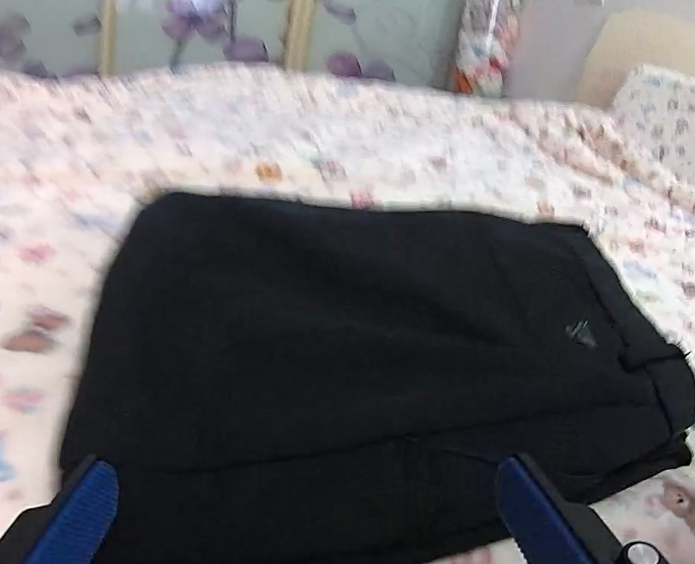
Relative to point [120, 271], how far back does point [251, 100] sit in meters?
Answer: 0.724 m
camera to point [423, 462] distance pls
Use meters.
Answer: 0.152 m
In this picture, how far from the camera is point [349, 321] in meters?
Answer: 0.206 m
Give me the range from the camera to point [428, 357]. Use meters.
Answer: 0.192 m
